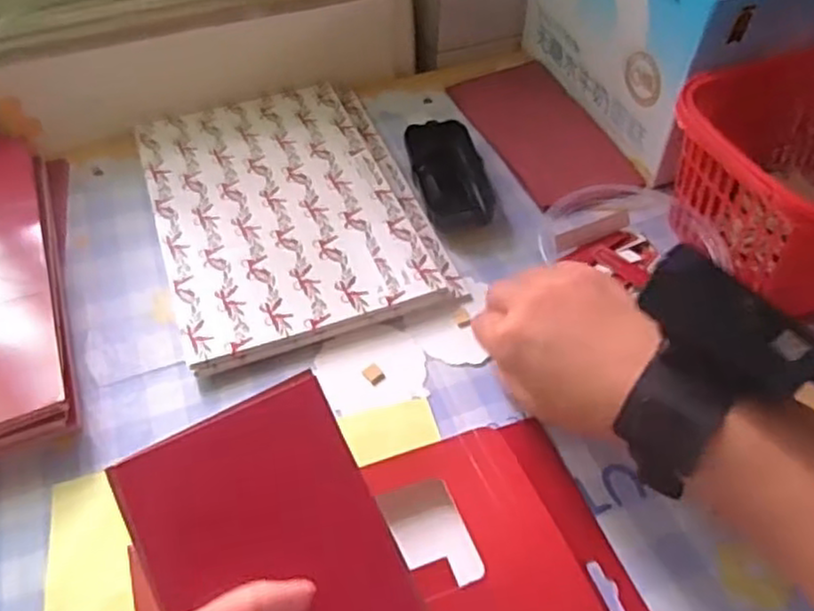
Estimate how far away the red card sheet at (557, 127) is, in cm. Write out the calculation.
Opposite edges: (448, 89), (641, 178)
Real span: about 18.3 cm
Apparent span = sqrt((641 - 448)^2 + (178 - 89)^2) = 213 px
Focal length: about 700 px
Distance = focal length * real span / apparent span = 700 * 18.3 / 213 = 60.1 cm
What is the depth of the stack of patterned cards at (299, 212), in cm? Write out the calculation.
Opposite edges: (173, 318), (439, 235)
Real span: about 21.3 cm
Apparent span = sqrt((439 - 173)^2 + (318 - 235)^2) = 279 px
Distance = focal length * real span / apparent span = 700 * 21.3 / 279 = 53.4 cm
